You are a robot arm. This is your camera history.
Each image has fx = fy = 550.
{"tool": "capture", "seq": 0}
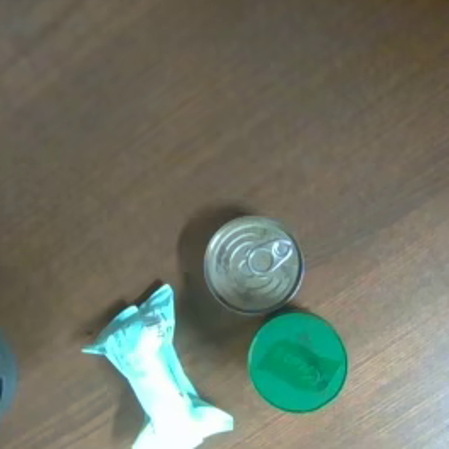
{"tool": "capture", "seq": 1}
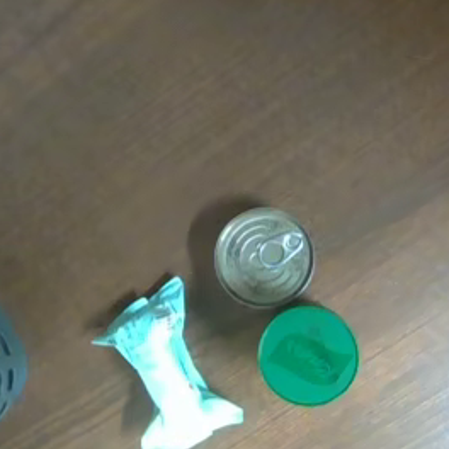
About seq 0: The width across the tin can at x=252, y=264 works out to 7.5 cm.
